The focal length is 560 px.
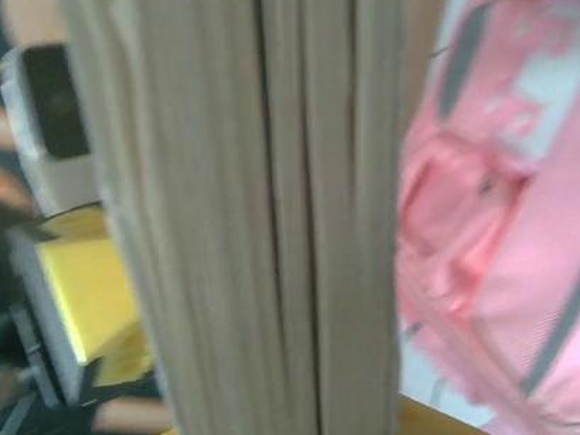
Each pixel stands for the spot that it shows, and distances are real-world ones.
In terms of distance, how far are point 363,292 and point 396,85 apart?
0.76 inches

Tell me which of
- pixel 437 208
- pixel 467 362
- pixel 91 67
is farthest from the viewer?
pixel 437 208

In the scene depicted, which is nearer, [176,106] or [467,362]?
[176,106]

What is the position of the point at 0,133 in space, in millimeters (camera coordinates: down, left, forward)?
(-99, 343, 671)

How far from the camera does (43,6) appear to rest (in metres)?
0.660

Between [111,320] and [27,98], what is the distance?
10.4 cm

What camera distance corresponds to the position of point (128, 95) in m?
0.046

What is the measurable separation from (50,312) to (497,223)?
322 mm

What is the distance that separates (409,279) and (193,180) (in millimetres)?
451

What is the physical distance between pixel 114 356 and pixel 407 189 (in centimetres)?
41.1

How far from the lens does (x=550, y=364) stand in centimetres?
31.3

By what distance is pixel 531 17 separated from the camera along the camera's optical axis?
39.5cm

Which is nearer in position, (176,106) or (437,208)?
(176,106)

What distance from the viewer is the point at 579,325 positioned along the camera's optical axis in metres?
0.300

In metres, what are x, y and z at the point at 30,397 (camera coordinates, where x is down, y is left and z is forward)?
(0.090, 0.130, 0.282)

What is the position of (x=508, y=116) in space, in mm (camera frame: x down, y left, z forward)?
(-74, -161, 406)

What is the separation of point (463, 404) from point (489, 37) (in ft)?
1.060

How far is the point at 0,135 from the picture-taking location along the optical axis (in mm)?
671

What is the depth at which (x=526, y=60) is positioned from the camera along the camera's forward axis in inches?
15.57

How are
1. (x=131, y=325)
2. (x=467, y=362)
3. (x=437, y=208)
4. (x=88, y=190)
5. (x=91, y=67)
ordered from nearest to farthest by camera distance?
(x=91, y=67), (x=131, y=325), (x=88, y=190), (x=467, y=362), (x=437, y=208)

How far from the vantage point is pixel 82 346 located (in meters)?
0.145

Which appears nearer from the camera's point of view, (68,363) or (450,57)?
(68,363)

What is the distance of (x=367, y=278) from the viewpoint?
0.172ft
